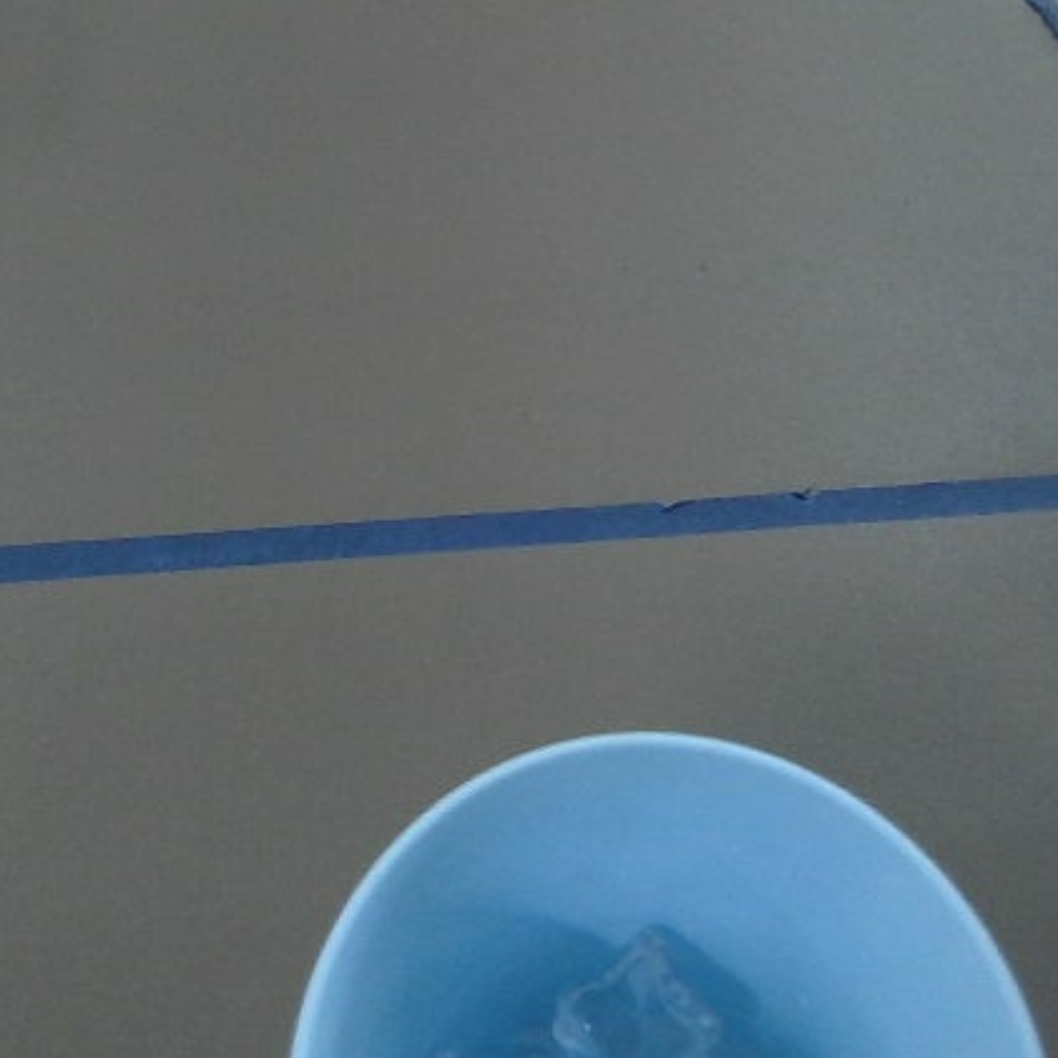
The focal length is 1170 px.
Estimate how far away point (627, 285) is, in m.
0.31
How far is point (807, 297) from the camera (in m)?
0.31
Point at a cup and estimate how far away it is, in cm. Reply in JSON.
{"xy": [667, 921], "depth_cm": 16.3}
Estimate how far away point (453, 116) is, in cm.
35.0
